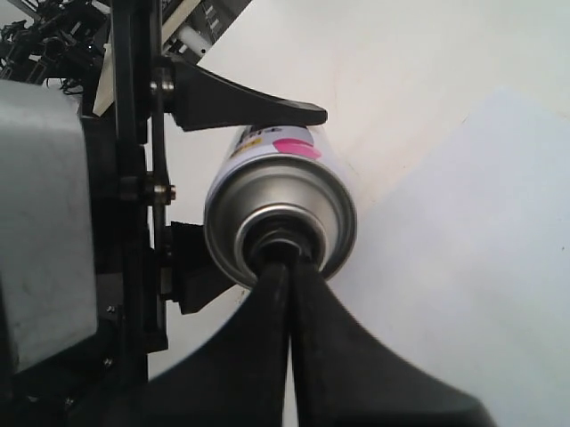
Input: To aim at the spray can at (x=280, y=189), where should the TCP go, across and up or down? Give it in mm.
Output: 2 millimeters left and 24 millimeters up
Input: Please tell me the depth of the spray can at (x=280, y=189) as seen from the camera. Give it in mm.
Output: 148 millimeters
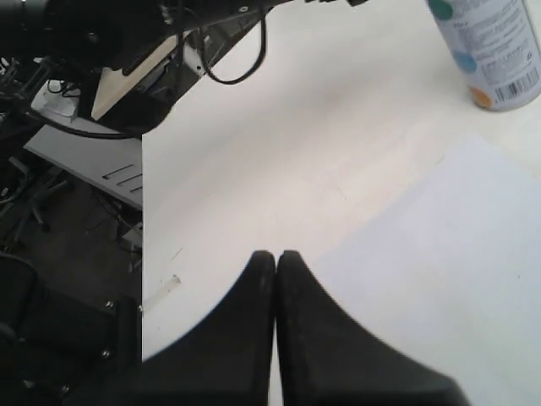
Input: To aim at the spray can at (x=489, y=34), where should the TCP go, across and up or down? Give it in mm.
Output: 159 millimeters right and 70 millimeters up
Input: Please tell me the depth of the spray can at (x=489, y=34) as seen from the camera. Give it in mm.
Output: 304 millimeters
